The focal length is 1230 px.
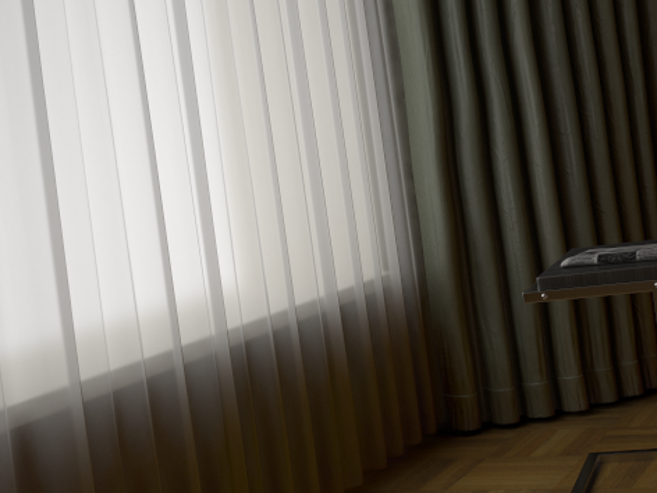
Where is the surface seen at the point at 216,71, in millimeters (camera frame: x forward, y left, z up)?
(2619, 237, 371)

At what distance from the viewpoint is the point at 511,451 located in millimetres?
3175

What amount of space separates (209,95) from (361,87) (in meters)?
0.71

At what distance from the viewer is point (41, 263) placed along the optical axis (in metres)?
2.06

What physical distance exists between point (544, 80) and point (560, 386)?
0.86 m

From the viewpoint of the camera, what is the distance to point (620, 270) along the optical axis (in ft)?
7.82

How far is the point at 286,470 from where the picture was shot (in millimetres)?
2674

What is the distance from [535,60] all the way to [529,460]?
1.09 metres

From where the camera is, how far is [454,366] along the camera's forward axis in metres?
3.39

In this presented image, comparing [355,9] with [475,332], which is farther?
[475,332]

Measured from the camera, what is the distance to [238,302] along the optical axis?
2598 millimetres

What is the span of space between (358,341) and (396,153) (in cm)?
55

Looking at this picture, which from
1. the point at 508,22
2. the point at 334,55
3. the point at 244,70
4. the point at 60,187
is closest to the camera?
the point at 60,187

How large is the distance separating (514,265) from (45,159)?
5.43ft

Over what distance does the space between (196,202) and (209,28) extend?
1.31 ft

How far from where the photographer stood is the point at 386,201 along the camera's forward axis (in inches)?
126

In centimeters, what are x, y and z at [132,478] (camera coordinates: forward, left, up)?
(228, 35, -41)

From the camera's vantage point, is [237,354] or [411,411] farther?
[411,411]

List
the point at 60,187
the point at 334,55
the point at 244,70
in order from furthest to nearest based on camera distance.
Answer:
the point at 334,55
the point at 244,70
the point at 60,187

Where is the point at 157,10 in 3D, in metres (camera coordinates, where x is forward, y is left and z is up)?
(2.40, 0.33, 0.46)

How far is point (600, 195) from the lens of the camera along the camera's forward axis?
11.4 feet

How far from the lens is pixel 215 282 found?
2.50m

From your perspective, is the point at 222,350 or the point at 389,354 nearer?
the point at 222,350
